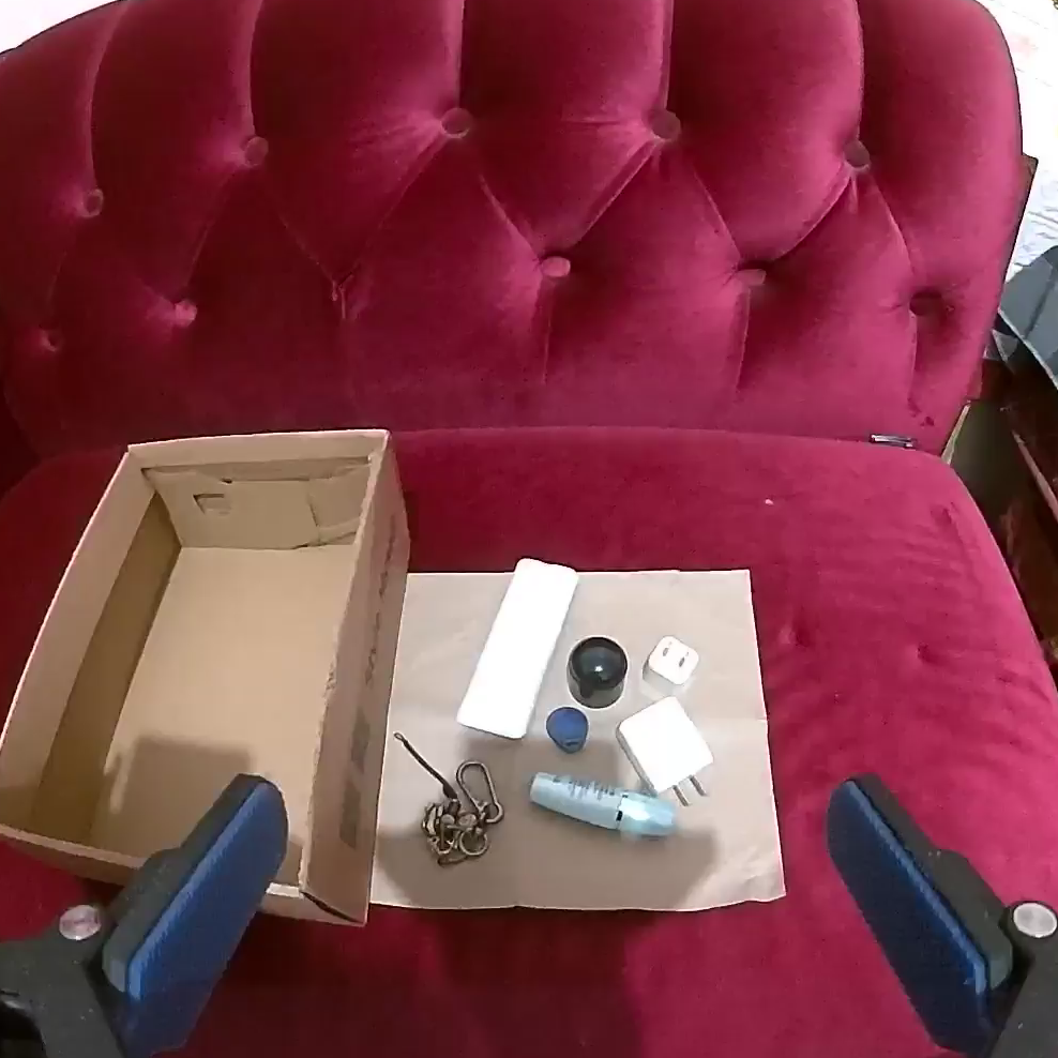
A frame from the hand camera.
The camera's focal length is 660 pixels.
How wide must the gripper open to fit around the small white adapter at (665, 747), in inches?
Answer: 1.8 inches
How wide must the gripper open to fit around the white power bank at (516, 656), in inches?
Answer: 1.8 inches
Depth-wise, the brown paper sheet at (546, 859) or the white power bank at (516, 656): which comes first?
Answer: The brown paper sheet
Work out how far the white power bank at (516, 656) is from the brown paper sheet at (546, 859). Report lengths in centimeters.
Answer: 13.4 centimeters
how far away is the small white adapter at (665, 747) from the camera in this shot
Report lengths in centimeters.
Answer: 39.5 centimeters
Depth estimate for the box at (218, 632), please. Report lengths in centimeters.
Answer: 45.3 centimeters
